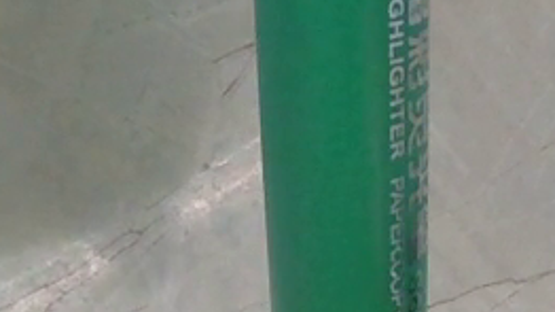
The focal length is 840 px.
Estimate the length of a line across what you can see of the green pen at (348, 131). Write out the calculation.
True size ≈ 1.4 cm
Endpoints: (263, 131), (426, 131)
Apparent size = 426 - 263 = 163 px
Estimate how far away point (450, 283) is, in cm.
15.0
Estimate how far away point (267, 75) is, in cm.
7.1
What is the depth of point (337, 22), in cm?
6.7
